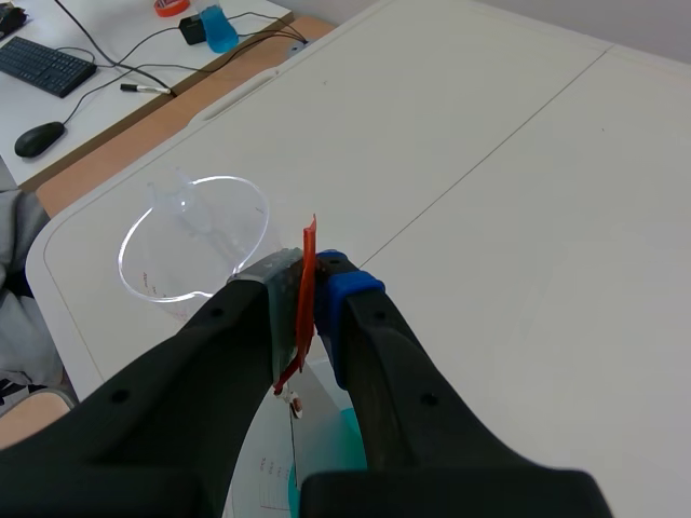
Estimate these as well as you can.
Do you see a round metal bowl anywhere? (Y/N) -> N.
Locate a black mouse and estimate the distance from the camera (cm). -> column 39, row 137, 85 centimeters
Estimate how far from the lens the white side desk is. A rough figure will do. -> 111 centimeters.
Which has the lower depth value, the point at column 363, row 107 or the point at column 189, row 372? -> The point at column 189, row 372.
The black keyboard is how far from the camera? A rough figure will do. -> 104 centimeters.
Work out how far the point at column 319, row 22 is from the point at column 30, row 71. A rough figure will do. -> 73 centimeters.
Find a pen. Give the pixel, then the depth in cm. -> column 137, row 87, 91 centimeters
